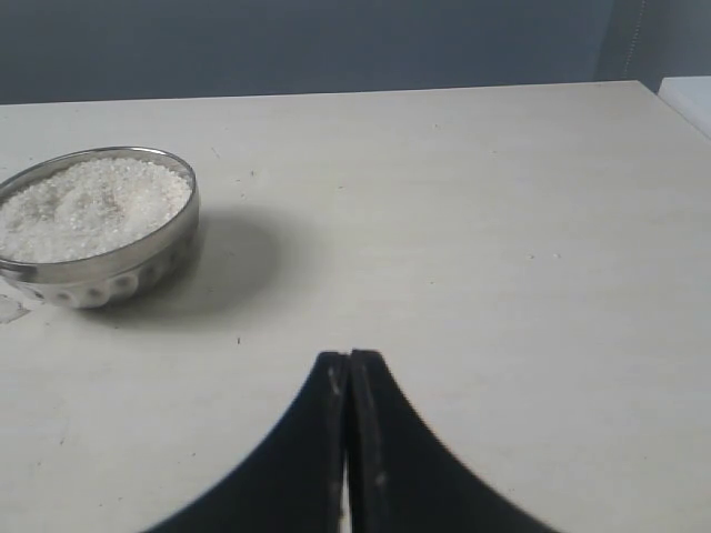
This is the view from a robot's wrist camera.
### quick q: the bowl seen at (101, 279) farther from cam than the spot at pixel (603, 293)?
A: Yes
B: No
B: No

### Can you tell me which is farther away, the spot at pixel (294, 278) or the spot at pixel (169, 374)?
A: the spot at pixel (294, 278)
B: the spot at pixel (169, 374)
A: the spot at pixel (294, 278)

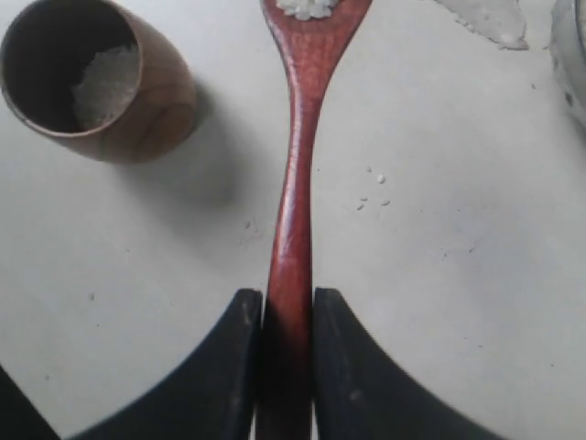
### quick q: the reddish-brown wooden spoon seen at (295, 196) farther from cam than the spot at pixel (30, 418)?
A: No
B: Yes
A: No

### Can you tell me which is farther away, the spot at pixel (548, 129) or the spot at pixel (342, 393)?
A: the spot at pixel (548, 129)
B: the spot at pixel (342, 393)
A: the spot at pixel (548, 129)

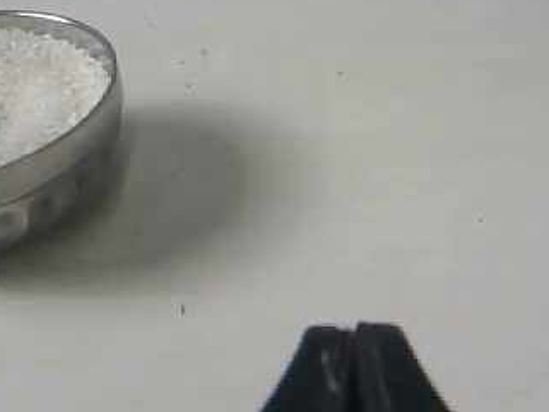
### quick q: the spot at pixel (293, 221) farther from cam than the spot at pixel (29, 402)?
A: No
B: Yes
B: Yes

### Can you tell me which is farther away, the spot at pixel (127, 392) or the spot at pixel (276, 91)?
A: the spot at pixel (127, 392)
B: the spot at pixel (276, 91)
B: the spot at pixel (276, 91)

